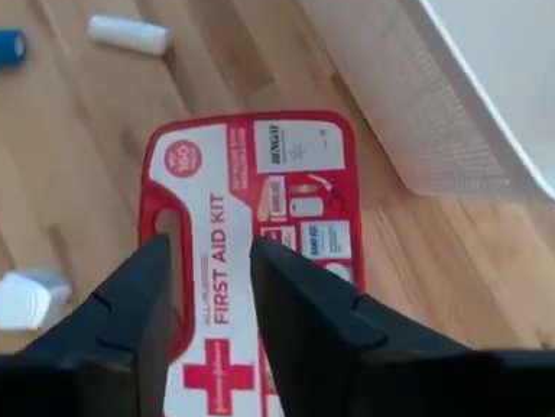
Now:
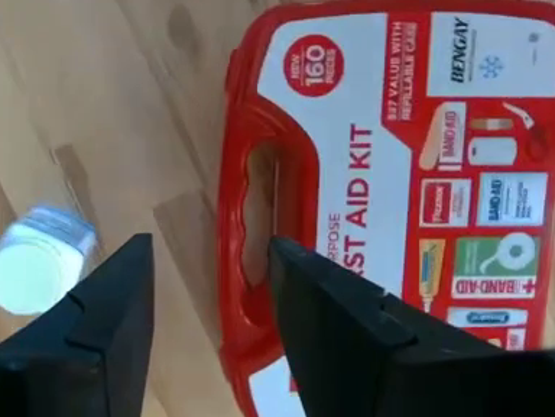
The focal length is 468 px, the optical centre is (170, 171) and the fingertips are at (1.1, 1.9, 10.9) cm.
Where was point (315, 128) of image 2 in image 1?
[187, 197]
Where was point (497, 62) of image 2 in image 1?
[301, 149]
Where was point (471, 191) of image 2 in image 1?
[296, 235]
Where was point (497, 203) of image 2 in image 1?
[316, 242]
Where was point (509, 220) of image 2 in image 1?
[326, 254]
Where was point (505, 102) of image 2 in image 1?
[310, 174]
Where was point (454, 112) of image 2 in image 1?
[276, 182]
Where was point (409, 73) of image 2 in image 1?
[244, 159]
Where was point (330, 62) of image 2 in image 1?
[193, 156]
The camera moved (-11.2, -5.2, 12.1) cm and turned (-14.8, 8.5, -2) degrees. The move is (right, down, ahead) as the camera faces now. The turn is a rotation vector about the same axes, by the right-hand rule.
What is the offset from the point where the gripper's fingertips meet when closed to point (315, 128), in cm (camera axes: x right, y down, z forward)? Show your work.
In image 1: (187, 197)
Lens distortion: small
With the camera's turn undone = (187, 197) rotated by (14.8, -8.5, 2) degrees = (118, 74)
Shift in x = 118 - 315 = -197 px
Pixels from centre = 118 - 170 = -52 px
Depth = (focal length * move right - pixels from centre * move ahead) / shift = (468 * (-11.2) - (-52) * 12.1) / (-197) = (-5241.6 - (-629.2)) / (-197) = -4612.4 / (-197) = 23.4 cm
Right of the camera = (x - centre x) * depth / focal length = (315 - 170) * 23.4 / 468 = 7.2 cm
Down from the camera = (y - centre y) * depth / focal length = (128 - 171) * 23.4 / 468 = -2.1 cm
Offset = (right, down, depth) - fingertips = (7.2, -2.1, 23.4) - (1.1, 1.9, 10.9) = (6.1, -4.0, 12.5) cm
Would closing now pinch that exact spot? no
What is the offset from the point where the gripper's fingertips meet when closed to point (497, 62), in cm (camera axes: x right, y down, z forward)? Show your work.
In image 1: (301, 149)
Lens distortion: small
With the camera's turn undone = (301, 149) rotated by (14.8, -8.5, 2) degrees = (235, 30)
Shift in x = 235 - 497 = -262 px
Pixels from centre = 235 - 170 = 65 px
Depth = (focal length * move right - pixels from centre * move ahead) / shift = (468 * (-11.2) - 65 * 12.1) / (-262) = (-5241.6 - 786.5) / (-262) = -6028.1 / (-262) = 23.0 cm
Right of the camera: about 16.3 cm
Down from the camera: about -5.4 cm
Offset = (right, down, depth) - fingertips = (16.3, -5.4, 23.0) - (1.1, 1.9, 10.9) = (15.2, -7.3, 12.1) cm
Would closing now pinch that exact spot? no
